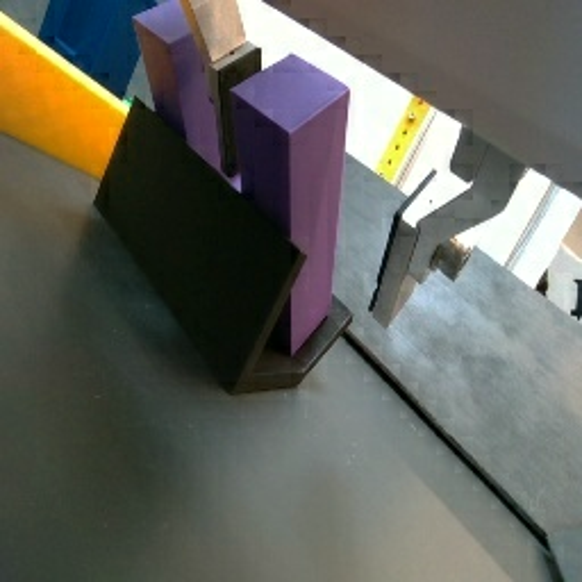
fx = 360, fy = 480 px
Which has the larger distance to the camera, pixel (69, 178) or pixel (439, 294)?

It's pixel (439, 294).

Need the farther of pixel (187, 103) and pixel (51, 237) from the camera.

Farther: pixel (187, 103)

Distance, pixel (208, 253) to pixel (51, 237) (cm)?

roughly 5.9 centimeters

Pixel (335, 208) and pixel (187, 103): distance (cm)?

Around 7.6 centimeters, point to point.

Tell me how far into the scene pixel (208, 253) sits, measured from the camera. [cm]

The camera is 14.8 centimeters from pixel (208, 253).

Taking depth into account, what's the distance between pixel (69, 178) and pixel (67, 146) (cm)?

2.0 centimeters or so.

